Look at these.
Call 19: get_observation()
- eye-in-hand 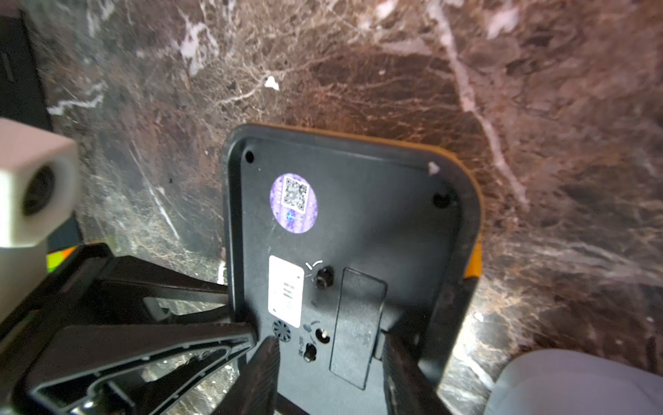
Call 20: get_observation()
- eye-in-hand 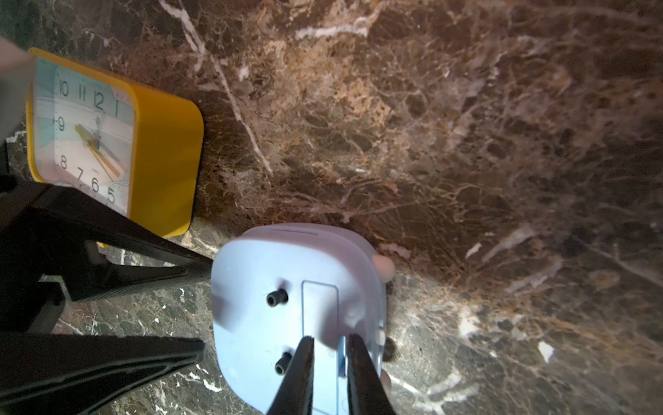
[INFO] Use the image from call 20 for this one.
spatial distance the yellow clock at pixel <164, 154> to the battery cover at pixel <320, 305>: 0.133 m.
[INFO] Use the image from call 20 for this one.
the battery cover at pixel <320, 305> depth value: 0.097 m.
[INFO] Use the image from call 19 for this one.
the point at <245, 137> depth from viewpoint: 0.095 m.
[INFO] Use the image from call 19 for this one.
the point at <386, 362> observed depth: 0.087 m.
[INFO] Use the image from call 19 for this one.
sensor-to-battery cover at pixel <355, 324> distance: 0.098 m.
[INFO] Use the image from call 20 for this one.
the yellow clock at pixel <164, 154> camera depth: 0.147 m.
